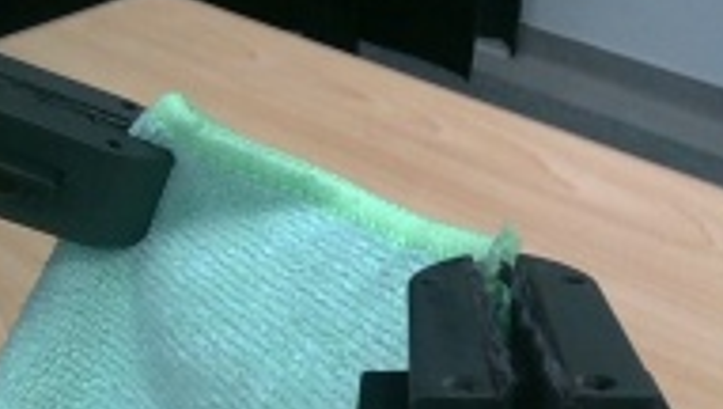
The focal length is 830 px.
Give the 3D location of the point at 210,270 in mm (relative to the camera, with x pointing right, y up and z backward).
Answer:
(-26, -12, -143)

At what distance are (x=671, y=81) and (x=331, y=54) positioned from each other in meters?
1.337

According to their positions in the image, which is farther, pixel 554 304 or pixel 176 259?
pixel 176 259

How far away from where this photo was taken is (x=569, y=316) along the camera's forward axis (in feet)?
0.288

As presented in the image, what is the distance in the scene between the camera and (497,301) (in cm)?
9.8

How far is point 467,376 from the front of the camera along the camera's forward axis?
0.256ft

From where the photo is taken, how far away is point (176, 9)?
1.953 feet

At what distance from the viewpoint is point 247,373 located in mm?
121

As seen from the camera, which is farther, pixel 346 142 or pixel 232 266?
pixel 346 142

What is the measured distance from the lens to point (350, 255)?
126mm

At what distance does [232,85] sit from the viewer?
0.496m

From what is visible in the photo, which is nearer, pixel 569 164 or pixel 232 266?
pixel 232 266

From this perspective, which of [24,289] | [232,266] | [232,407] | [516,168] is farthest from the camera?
[516,168]

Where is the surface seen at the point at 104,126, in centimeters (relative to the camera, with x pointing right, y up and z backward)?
(-4.9, 1.4, -16.3)

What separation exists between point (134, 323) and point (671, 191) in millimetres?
314

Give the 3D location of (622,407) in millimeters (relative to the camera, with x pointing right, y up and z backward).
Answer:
(24, -18, -72)

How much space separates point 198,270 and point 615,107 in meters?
1.678

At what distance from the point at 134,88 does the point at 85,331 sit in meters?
0.371

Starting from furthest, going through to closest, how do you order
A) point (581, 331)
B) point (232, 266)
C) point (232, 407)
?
point (232, 266) → point (232, 407) → point (581, 331)

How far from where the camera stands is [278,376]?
118mm

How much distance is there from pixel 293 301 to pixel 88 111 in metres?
0.067

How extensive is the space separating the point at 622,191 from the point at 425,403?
13.40 inches

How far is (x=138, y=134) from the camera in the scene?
16.4 cm
